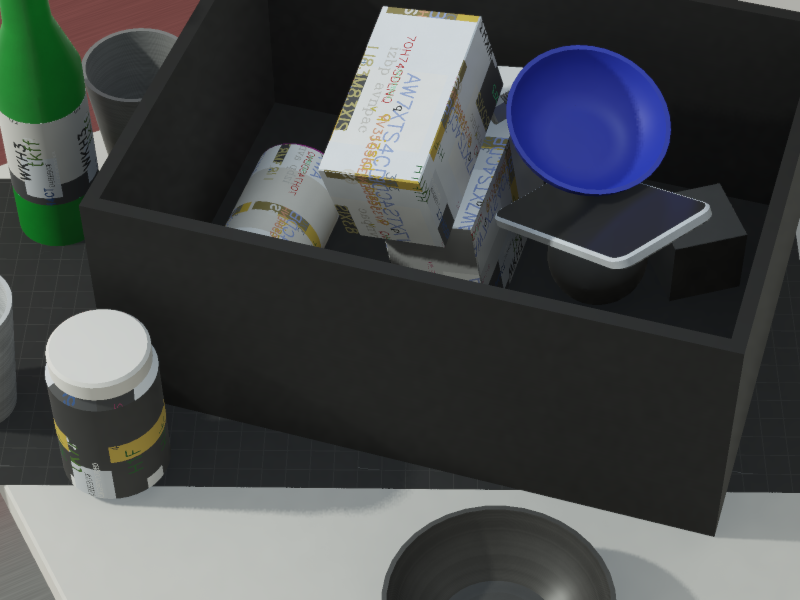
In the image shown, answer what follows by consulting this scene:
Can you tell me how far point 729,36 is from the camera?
4.591 feet

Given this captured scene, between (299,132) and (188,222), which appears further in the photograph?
(299,132)

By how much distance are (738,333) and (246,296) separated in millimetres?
295

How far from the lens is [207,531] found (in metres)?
1.31

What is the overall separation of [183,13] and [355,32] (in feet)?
4.31

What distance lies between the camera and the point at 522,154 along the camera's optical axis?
132.7cm

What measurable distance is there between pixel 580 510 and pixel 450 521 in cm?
9.5

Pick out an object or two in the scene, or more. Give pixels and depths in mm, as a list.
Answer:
- box (412, 126): 1302 mm
- jar (107, 404): 1262 mm

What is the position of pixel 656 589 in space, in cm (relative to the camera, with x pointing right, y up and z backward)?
(15.4, -17.4, -128.1)

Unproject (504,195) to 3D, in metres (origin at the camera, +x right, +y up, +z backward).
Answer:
(0.069, 0.069, -1.401)

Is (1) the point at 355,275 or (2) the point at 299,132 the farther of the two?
(2) the point at 299,132

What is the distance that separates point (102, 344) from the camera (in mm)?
1270

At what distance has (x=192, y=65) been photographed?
4.526 feet

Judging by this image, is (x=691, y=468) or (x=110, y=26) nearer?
(x=691, y=468)

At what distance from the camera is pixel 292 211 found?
1.41 meters

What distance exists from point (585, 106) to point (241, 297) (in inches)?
10.55

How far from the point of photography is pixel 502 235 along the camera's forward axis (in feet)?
4.61

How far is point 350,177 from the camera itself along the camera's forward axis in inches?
51.10
